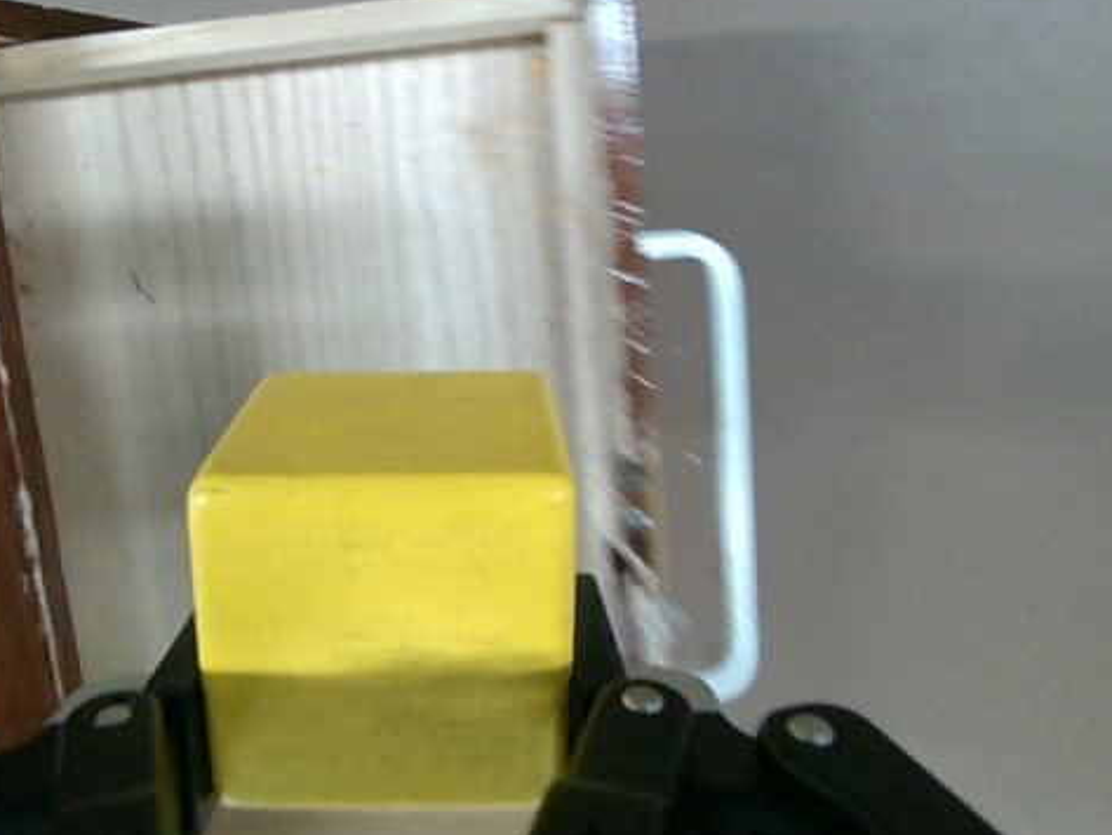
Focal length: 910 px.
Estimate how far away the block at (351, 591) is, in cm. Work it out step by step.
Physical size ≈ 4.9 cm
Opposite edges: (193, 591), (572, 591)
Apparent size = 572 - 193 = 379 px
Depth = focal length * physical size / apparent size = 910 * 4.9 / 379 = 11.8 cm
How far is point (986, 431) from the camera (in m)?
0.412
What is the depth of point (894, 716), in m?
0.447
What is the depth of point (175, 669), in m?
0.127
